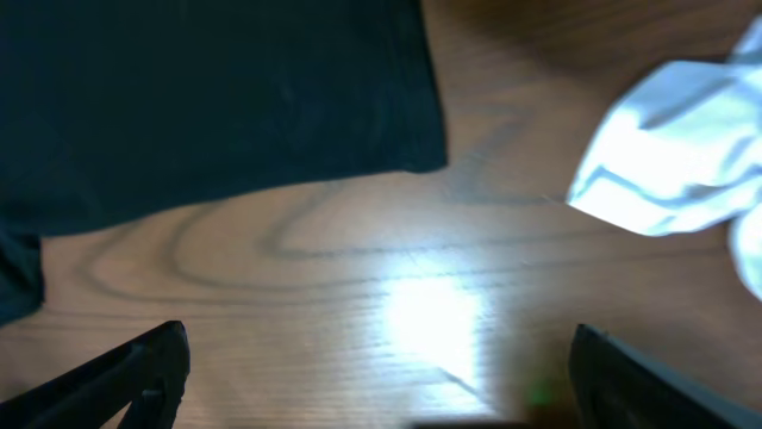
(1) If the robot turns its camera a little to the left, does the dark fabric seen at x=183, y=101 move toward the middle of the view?
Solution: Yes
(2) Which direction of camera yaw, right or left, would bring the cloth seen at x=668, y=180 closer to the middle of the image?
Solution: Right
